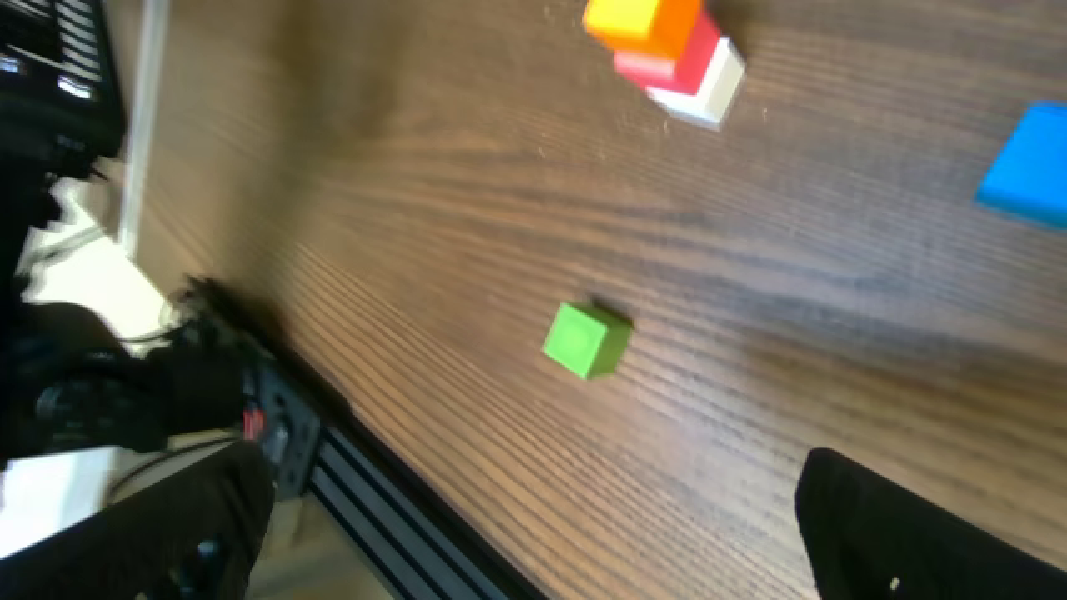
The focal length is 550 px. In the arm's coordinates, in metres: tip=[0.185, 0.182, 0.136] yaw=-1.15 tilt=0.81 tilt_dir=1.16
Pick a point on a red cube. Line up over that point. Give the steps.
Red cube: pixel (657, 62)
Going straight down, the gripper lands at: (749, 407)
Offset right in the picture ≈ -0.015 m
Offset up in the picture ≈ 0.122 m
Picture right, in the arm's axes = (cos(yaw), sin(yaw)) = (cos(-1.15), sin(-1.15)) = (0.408, -0.913)
Picture up, in the arm's axes = (-sin(yaw), cos(yaw)) = (0.913, 0.408)
Move = offset right × picture right + offset up × picture up = -0.015 × (0.408, -0.913) + 0.122 × (0.913, 0.408) = (0.105, 0.063) m
New position = tip + move = (0.185, 0.182) + (0.105, 0.063) = (0.290, 0.245) m
Length of the move = √(0.105² + 0.063²) = 0.122 m
Lined up to begin with (within 0.02 m)? 0.122 ≥ 0.02, so no
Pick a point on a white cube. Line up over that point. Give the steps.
White cube: pixel (714, 87)
Going straight down, the gripper lands at: (749, 407)
Offset right in the picture ≈ -0.006 m
Offset up in the picture ≈ 0.126 m
Picture right, in the arm's axes = (cos(yaw), sin(yaw)) = (cos(-1.15), sin(-1.15)) = (0.408, -0.913)
Picture up, in the arm's axes = (-sin(yaw), cos(yaw)) = (0.913, 0.408)
Move = offset right × picture right + offset up × picture up = -0.006 × (0.408, -0.913) + 0.126 × (0.913, 0.408) = (0.113, 0.057) m
New position = tip + move = (0.185, 0.182) + (0.113, 0.057) = (0.298, 0.239) m
Length of the move = √(0.113² + 0.057²) = 0.127 m
Lined up to begin with (within 0.02 m)? 0.127 ≥ 0.02, so no
